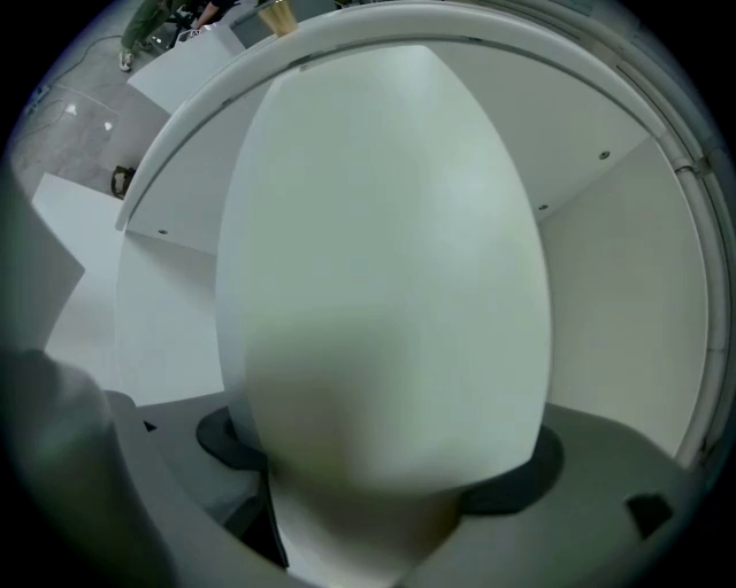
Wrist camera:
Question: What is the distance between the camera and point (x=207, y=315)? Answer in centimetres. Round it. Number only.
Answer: 26

